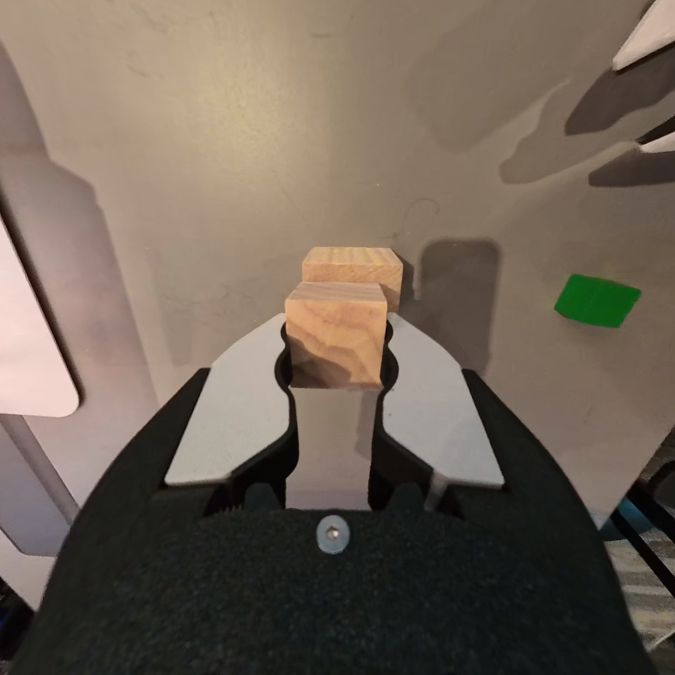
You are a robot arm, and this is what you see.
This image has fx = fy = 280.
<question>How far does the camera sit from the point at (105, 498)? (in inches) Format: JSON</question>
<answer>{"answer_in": 2.3}</answer>
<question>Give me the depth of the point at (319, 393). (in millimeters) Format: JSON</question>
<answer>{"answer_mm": 240}</answer>
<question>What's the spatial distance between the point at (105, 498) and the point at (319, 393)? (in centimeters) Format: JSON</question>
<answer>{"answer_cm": 18.5}</answer>
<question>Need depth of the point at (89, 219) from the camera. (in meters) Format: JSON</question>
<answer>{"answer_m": 0.184}</answer>
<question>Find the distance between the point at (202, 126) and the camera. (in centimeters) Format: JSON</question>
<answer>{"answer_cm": 15.9}</answer>
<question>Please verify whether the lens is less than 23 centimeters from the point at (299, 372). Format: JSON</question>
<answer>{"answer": true}</answer>
